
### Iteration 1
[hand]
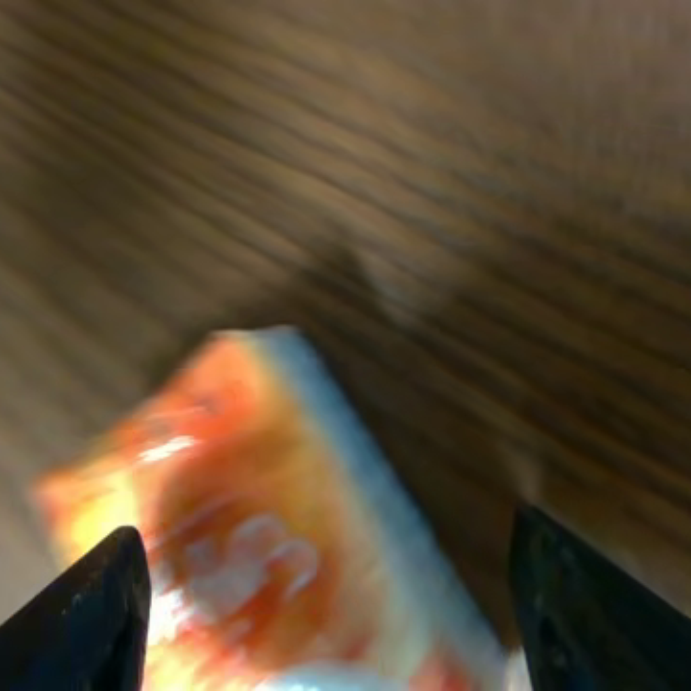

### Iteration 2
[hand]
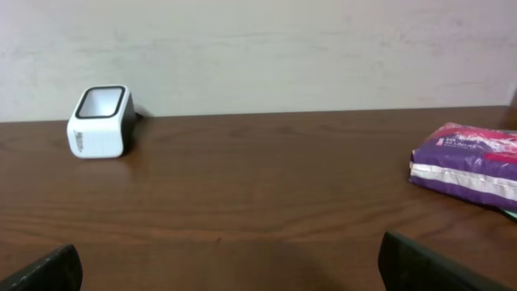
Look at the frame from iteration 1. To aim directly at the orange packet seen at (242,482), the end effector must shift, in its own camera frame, up.
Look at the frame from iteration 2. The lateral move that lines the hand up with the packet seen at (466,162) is 27.7 cm right.
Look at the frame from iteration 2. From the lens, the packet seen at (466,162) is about 33.4 cm away.
